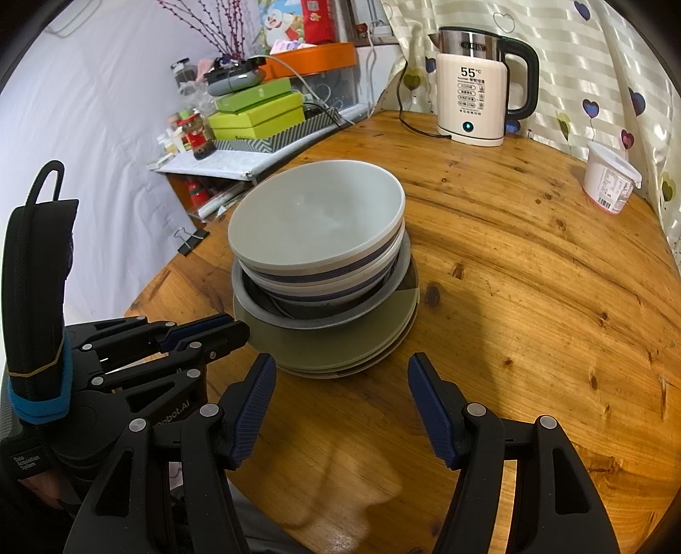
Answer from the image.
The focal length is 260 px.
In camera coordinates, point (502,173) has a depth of 32.2 cm.
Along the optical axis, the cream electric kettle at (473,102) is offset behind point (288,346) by 15.7 cm.
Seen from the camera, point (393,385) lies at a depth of 17.6 cm.
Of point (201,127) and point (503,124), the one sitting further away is point (201,127).
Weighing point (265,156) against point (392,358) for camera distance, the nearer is point (392,358).
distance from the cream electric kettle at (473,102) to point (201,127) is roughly 66.3 cm
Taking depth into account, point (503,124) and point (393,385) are 51.4 cm apart.
